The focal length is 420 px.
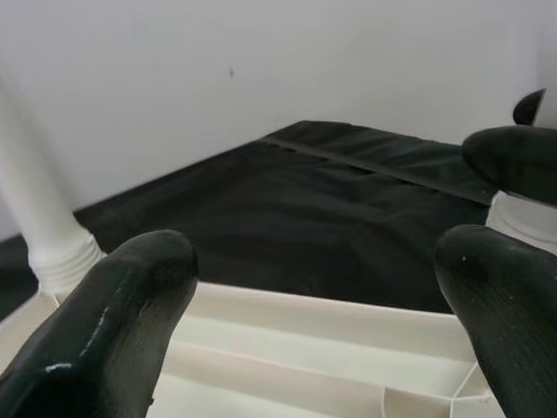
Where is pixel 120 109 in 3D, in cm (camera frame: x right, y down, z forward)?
(-19.3, -12.1, 50.6)

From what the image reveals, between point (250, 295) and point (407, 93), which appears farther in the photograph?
point (407, 93)

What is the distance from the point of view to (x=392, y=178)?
433 millimetres

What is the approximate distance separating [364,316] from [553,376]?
18.1 centimetres

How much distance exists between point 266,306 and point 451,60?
0.738 m

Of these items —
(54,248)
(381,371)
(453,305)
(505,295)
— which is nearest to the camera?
(505,295)

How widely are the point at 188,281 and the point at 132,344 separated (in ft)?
0.091

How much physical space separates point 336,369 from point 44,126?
42.0 cm

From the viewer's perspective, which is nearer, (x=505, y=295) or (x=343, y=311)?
(x=505, y=295)

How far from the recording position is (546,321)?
0.063 m

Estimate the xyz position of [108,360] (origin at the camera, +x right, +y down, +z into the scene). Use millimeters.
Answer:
(-25, 22, 59)

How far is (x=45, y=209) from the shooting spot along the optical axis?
29.5cm

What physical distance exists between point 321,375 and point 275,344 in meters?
0.042

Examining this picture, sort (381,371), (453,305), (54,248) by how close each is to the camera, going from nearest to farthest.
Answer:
(453,305), (381,371), (54,248)

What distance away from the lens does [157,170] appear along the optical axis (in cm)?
55.1

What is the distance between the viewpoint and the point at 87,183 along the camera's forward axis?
1.661 ft

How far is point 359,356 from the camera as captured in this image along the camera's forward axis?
0.229 metres

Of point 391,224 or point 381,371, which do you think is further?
point 391,224

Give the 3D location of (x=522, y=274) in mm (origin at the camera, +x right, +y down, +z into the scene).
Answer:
(43, 11, 71)

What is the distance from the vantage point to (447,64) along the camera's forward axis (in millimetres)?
809

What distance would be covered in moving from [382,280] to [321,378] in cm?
10.9

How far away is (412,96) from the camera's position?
0.786 meters

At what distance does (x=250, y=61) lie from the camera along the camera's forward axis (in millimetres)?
587
